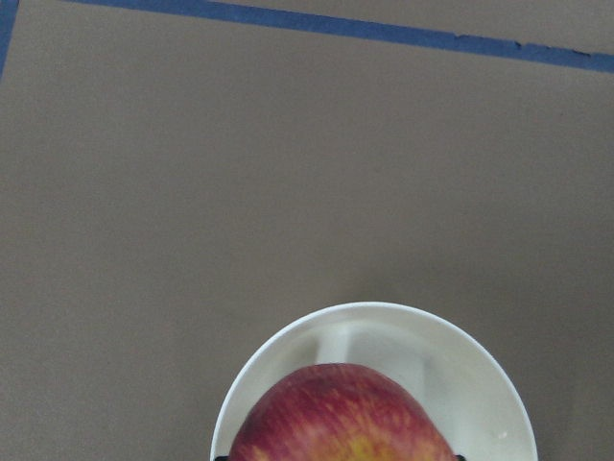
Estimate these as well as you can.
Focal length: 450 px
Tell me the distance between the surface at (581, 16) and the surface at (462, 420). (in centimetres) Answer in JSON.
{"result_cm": 21.0}

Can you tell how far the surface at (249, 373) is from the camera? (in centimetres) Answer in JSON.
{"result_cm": 17.3}

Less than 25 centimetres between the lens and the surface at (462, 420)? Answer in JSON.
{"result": true}

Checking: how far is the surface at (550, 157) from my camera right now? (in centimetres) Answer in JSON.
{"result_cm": 22.2}

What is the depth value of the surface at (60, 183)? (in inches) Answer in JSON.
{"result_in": 8.9}

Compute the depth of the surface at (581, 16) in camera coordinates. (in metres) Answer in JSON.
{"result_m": 0.228}

